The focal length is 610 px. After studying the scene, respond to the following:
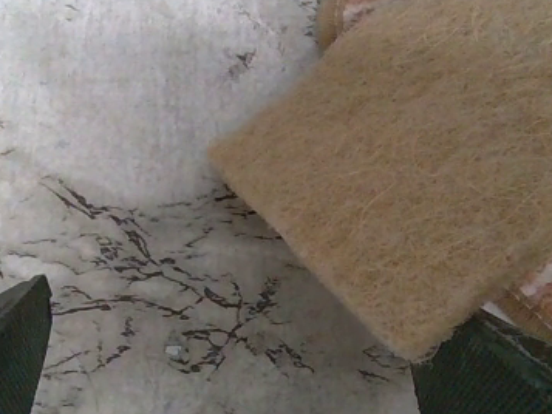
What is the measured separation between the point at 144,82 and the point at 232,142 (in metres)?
0.038

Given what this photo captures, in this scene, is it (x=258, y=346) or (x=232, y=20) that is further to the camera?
(x=232, y=20)

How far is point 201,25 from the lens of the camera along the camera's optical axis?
202 millimetres

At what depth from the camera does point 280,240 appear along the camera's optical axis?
7.30 inches

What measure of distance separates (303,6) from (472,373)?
14.1 centimetres

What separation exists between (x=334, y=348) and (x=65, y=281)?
0.082 meters

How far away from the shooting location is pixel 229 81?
19.8 centimetres

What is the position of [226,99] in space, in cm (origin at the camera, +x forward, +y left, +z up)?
(19.6, 1.6, 3.4)

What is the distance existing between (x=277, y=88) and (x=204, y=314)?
0.076 meters

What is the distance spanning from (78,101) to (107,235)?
4.5 cm

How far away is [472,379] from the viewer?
0.108 meters

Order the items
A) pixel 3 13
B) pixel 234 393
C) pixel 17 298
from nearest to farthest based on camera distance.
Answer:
pixel 17 298, pixel 234 393, pixel 3 13

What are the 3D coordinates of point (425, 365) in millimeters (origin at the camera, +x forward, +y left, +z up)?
(134, -33, -35)

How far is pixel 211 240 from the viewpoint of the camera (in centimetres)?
18.3

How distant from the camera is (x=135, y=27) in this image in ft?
0.656

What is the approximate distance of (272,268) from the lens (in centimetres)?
18.3

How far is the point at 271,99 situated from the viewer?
0.197 meters

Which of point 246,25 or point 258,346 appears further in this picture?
point 246,25

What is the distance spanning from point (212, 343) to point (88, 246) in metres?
0.047

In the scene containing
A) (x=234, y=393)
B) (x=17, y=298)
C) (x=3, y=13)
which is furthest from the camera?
(x=3, y=13)

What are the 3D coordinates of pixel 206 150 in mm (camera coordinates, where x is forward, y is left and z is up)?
(190, 22, 18)

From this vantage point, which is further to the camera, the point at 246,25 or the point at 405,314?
the point at 246,25

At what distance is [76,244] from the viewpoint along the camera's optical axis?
0.587ft
